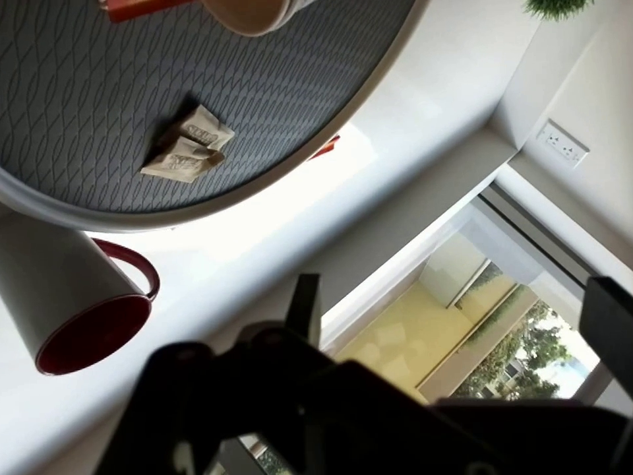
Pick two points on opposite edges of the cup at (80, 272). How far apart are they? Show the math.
True size: about 10.9 cm
Endpoints: (10, 311), (126, 248)
Apparent size = sqrt((126 - 10)^2 + (311 - 248)^2) = 132 px
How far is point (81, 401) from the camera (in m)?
0.681
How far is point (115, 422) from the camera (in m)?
0.804
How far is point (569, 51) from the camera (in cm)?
90.2
